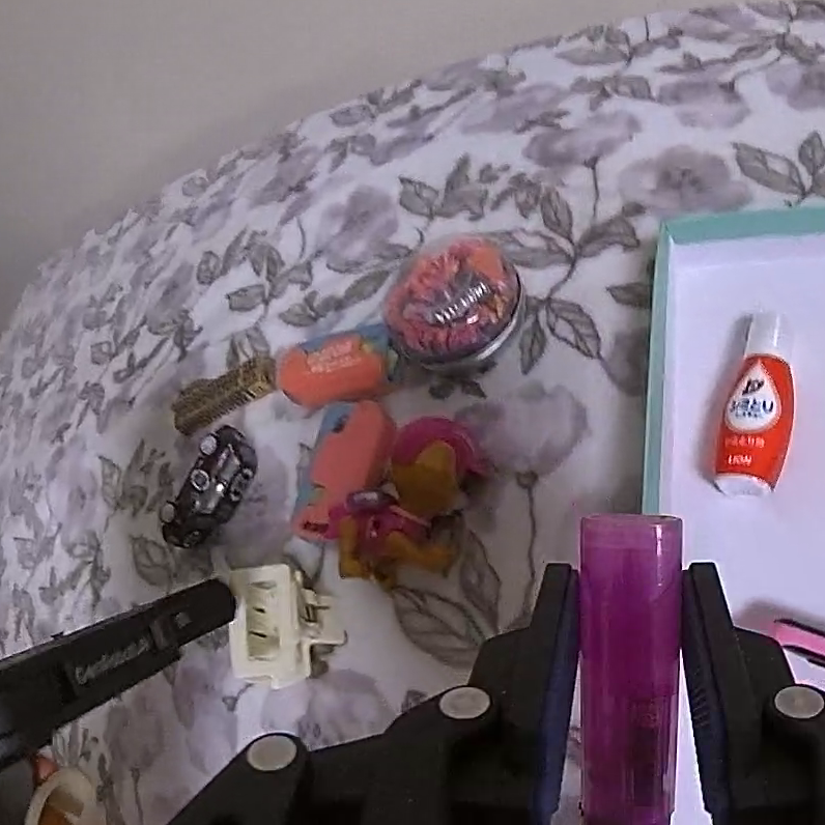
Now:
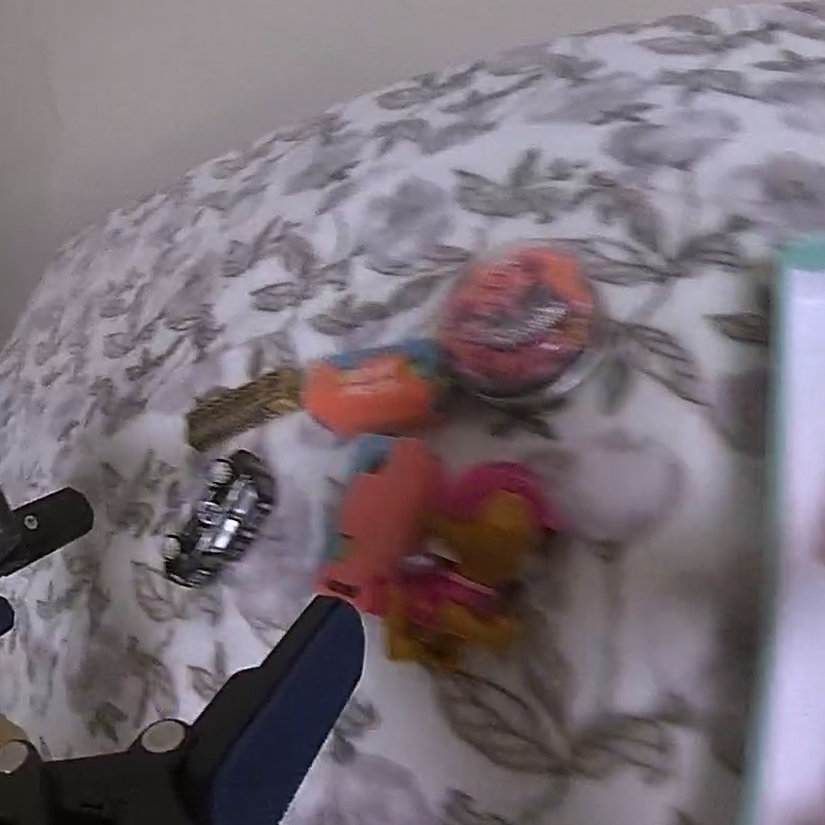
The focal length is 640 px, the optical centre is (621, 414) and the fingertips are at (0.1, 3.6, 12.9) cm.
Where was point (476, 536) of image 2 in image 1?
[416, 479]
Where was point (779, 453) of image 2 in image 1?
[656, 394]
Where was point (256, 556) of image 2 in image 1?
[240, 516]
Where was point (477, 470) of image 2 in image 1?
[419, 425]
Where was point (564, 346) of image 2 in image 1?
[488, 320]
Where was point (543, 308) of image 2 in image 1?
[471, 289]
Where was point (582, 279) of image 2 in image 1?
[505, 264]
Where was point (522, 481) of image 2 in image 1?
[454, 432]
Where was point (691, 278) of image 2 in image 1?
[595, 257]
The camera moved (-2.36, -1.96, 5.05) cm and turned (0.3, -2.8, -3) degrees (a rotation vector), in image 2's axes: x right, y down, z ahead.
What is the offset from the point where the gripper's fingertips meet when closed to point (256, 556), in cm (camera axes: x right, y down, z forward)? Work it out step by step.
Match in image 1: (240, 516)
Lens distortion: too large to triangulate
Depth ≈ 25.8 cm
Right of the camera ≈ -17.0 cm
Down from the camera ≈ 6.6 cm
Offset = (right, down, depth) − fingertips = (-17.0, 6.6, 25.8) − (0.1, 3.6, 12.9) = (-17.1, 3.0, 12.9) cm
Is that point where the fingertips would close? no
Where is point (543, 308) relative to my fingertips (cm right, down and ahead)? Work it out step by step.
Match in image 1: (471, 289)
Lens distortion: too large to triangulate
Depth ≈ 24.8 cm
Right of the camera = (x − centre x) × depth / focal length = (543 − 621) × 24.8 / 640 = -3.0 cm
Down from the camera = (y − centre y) × depth / focal length = (308 − 414) × 24.8 / 640 = -4.1 cm
Offset = (right, down, depth) − fingertips = (-3.0, -4.1, 24.8) − (0.1, 3.6, 12.9) = (-3.1, -7.7, 11.9) cm
Is that point where the fingertips would close? no
